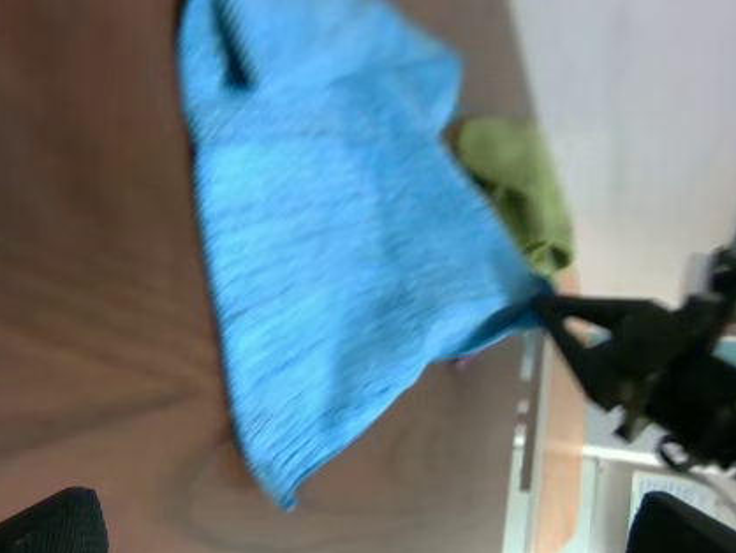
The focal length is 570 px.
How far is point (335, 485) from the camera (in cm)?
36.7
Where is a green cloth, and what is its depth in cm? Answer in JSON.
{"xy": [500, 147], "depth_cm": 58.7}
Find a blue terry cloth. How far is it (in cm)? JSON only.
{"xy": [370, 279], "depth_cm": 36.3}
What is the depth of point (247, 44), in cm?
24.2
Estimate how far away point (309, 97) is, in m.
0.296
